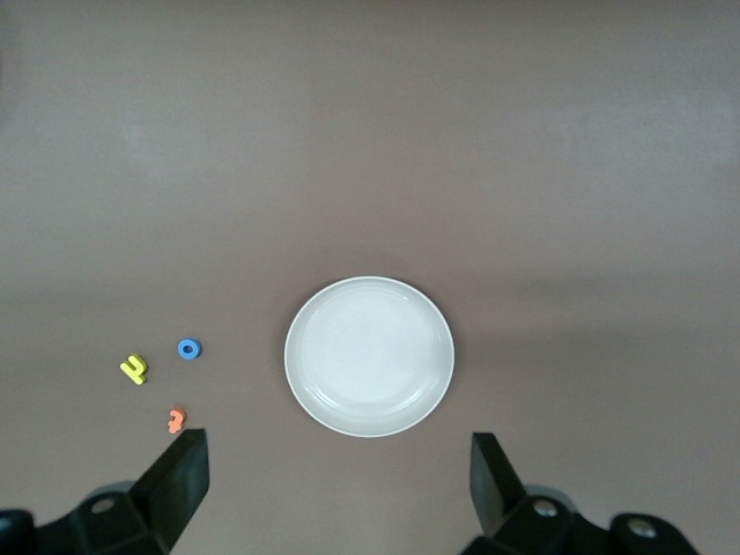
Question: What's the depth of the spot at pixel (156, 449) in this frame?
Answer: Roughly 57.2 cm

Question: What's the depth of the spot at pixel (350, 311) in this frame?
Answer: Roughly 53.2 cm

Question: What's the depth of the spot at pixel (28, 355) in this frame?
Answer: Roughly 54.9 cm

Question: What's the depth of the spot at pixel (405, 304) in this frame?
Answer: Roughly 52.8 cm

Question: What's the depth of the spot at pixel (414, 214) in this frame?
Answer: Roughly 51.7 cm

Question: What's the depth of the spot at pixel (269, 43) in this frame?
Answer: Roughly 48.4 cm

